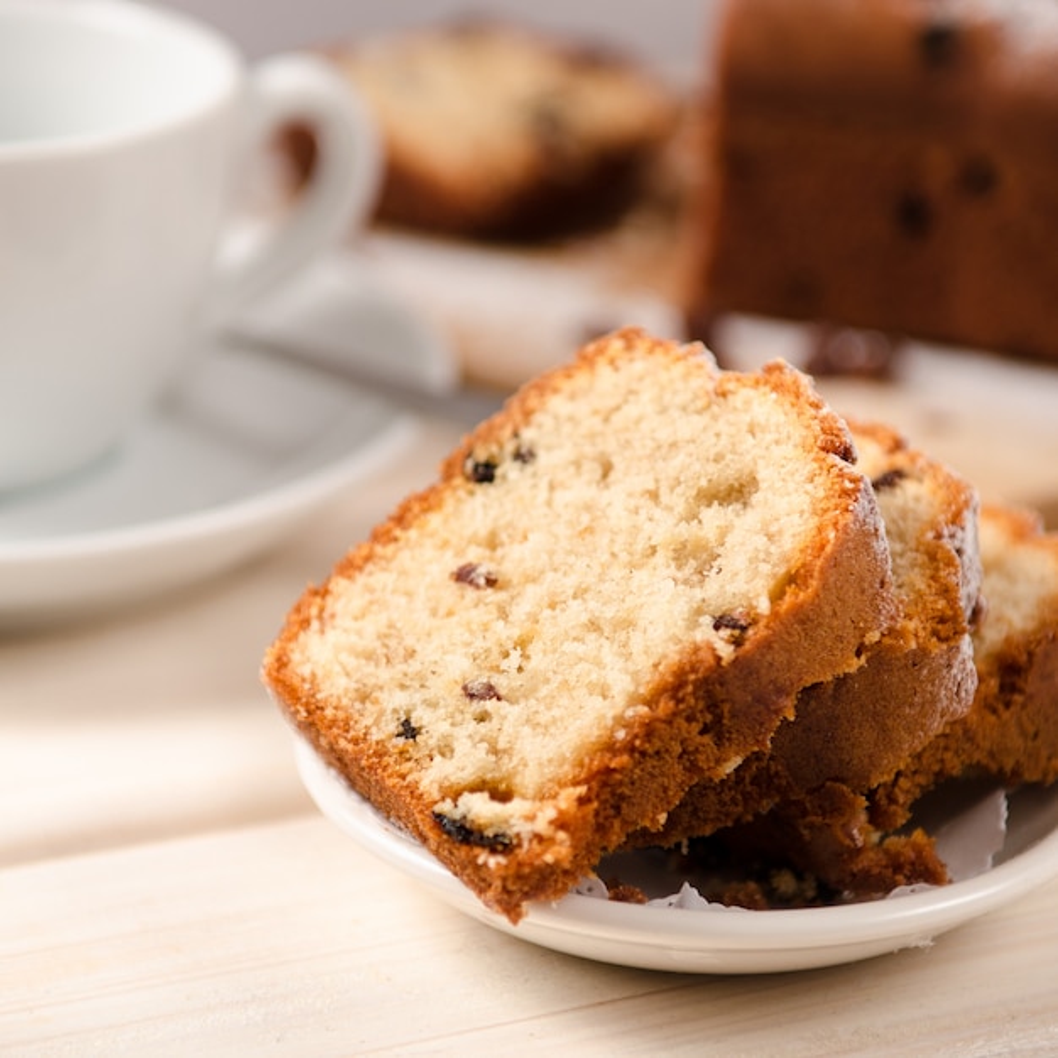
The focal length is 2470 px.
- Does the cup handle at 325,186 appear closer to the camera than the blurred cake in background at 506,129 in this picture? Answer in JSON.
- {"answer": true}
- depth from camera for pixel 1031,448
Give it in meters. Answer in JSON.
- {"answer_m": 0.443}
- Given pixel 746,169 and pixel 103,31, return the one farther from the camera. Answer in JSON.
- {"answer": "pixel 746,169"}
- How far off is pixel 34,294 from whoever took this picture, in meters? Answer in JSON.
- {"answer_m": 0.375}
